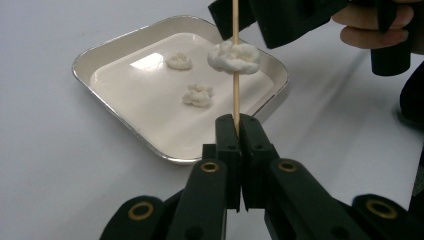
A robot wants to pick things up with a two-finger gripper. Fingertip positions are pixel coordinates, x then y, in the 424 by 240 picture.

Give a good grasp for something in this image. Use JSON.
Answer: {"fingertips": [[173, 86], [185, 47]]}

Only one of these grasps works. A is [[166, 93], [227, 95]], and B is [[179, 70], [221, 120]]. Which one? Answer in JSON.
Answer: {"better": "A", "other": "blocked"}

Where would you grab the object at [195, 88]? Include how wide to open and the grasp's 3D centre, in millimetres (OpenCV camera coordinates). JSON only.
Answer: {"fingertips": [[168, 97], [225, 97]], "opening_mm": 50, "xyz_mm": [-13, -20, 191]}

